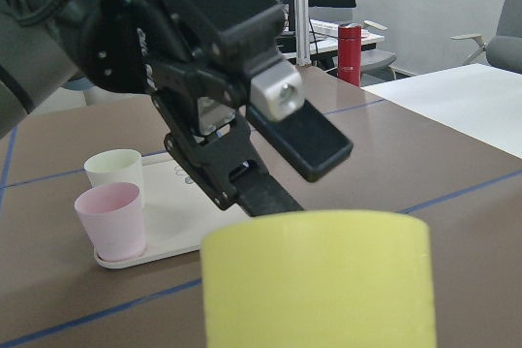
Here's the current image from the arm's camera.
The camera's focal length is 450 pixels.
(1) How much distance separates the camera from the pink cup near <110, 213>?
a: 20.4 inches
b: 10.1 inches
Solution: a
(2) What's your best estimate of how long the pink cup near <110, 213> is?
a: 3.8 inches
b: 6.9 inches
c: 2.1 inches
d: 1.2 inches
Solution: a
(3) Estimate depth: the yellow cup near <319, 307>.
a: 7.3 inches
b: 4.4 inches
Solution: b
